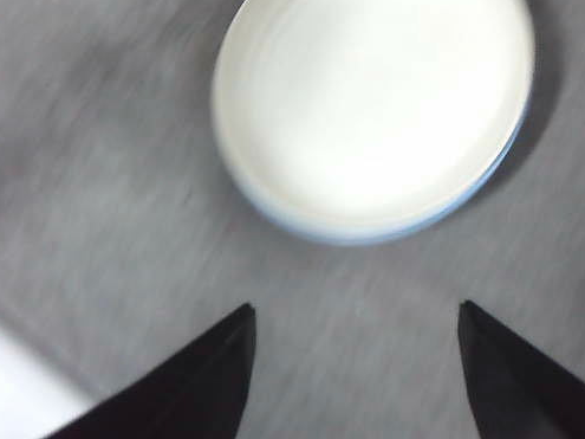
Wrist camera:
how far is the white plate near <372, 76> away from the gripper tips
Roughly 9.9 in.
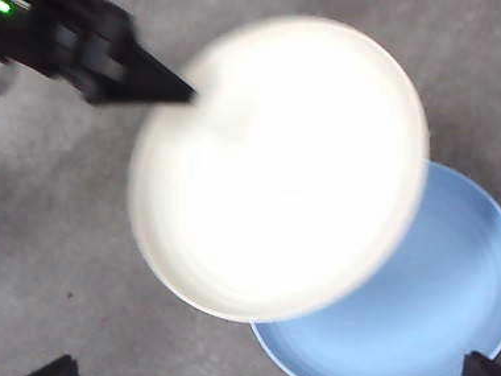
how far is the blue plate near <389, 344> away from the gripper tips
Roughly 12.5 in.
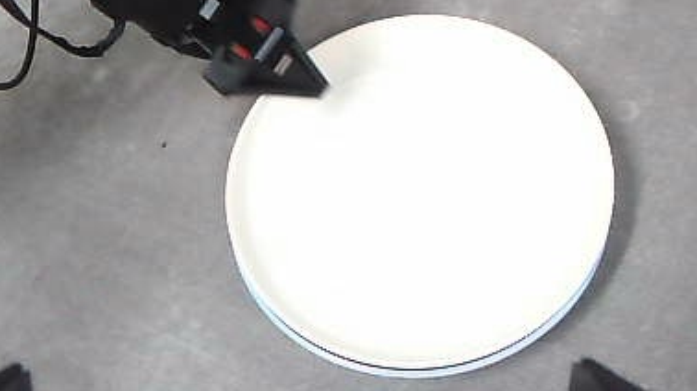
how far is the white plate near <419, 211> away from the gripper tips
Roughly 13.7 in.
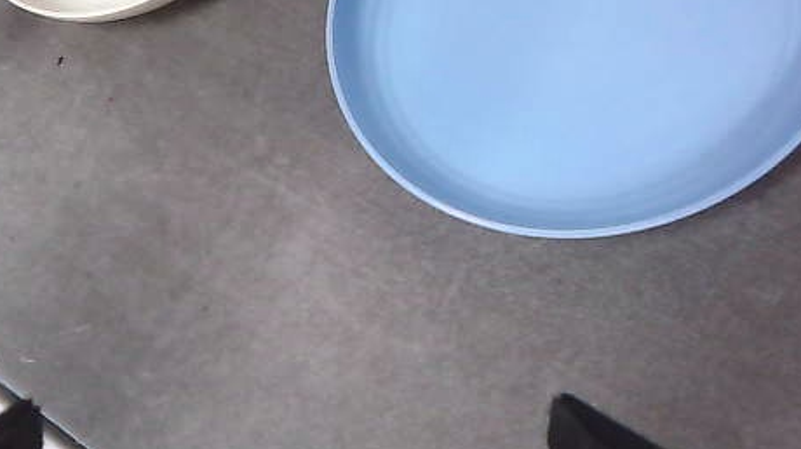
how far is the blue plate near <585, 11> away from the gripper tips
Roughly 10.7 in.
